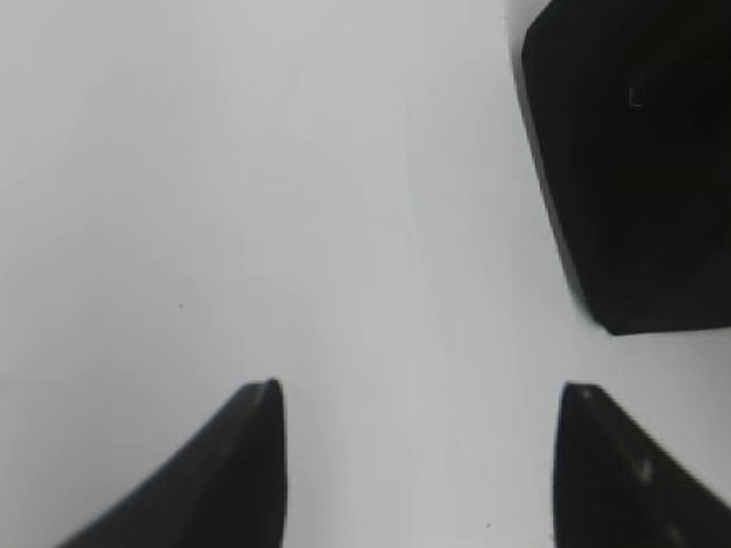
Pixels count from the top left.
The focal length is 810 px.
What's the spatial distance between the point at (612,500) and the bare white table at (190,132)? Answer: About 27.5 centimeters
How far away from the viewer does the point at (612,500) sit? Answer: About 9.3 centimeters
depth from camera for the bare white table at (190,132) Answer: About 33.5 centimeters
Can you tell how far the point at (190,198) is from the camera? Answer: About 32.5 centimeters
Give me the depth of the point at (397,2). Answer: About 36.4 centimeters
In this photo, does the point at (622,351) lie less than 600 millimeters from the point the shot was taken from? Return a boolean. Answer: True
